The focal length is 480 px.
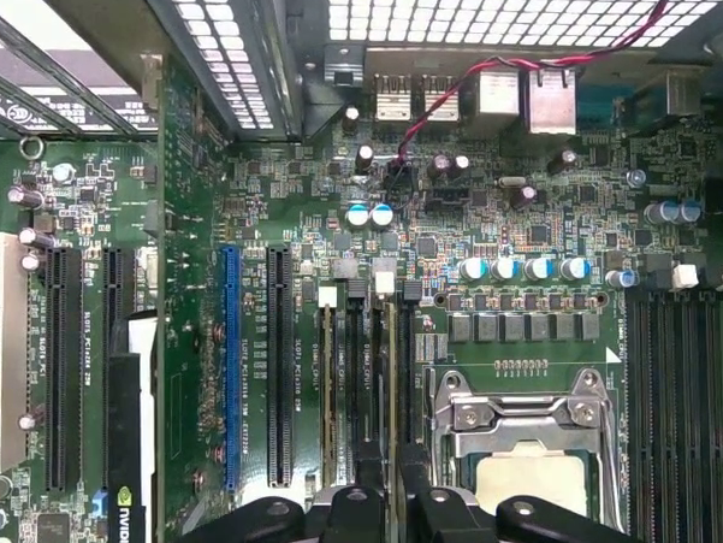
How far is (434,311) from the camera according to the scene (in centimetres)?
18.9

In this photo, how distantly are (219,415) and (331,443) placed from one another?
0.045m

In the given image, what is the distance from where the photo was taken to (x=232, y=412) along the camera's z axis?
176 millimetres

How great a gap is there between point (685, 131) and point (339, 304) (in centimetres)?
16.1

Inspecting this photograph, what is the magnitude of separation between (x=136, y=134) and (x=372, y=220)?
0.097 m

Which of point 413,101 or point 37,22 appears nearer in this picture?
point 37,22

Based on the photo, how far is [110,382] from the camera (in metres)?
0.115

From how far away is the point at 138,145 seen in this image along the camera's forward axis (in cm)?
18.7

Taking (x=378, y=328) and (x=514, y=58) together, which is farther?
(x=378, y=328)

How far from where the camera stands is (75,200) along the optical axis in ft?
0.603

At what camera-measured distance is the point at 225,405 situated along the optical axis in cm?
17.2

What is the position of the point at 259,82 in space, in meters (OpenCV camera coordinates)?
(-0.030, -0.055, 0.138)

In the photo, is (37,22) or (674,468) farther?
(674,468)

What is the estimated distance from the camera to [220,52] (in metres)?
0.120

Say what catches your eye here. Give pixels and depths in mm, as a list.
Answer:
- CPU socket (532, 473): 181 mm

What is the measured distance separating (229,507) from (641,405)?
167mm

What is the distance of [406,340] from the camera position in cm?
18.6

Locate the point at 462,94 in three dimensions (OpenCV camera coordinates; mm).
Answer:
(38, -67, 180)
